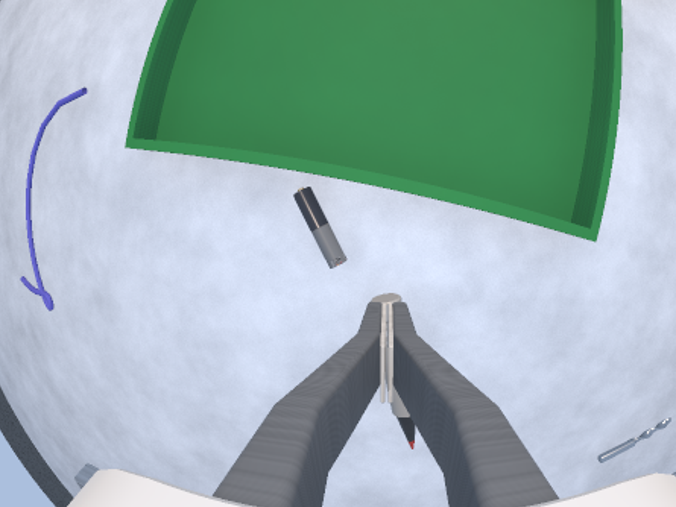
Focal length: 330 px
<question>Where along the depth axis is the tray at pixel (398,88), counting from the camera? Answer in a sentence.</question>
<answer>The tray at pixel (398,88) has a depth from the camera of 15.6 cm.</answer>
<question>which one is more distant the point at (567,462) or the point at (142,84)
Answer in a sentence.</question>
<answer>Looking at the point at (567,462) and the point at (142,84), the one further back is the point at (567,462).</answer>
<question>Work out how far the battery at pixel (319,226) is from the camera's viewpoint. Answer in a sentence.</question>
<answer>The camera is separated from the battery at pixel (319,226) by 16.9 cm.</answer>
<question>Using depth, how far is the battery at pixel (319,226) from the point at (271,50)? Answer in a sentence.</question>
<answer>distance from the battery at pixel (319,226) to the point at (271,50) is roughly 10.7 cm</answer>
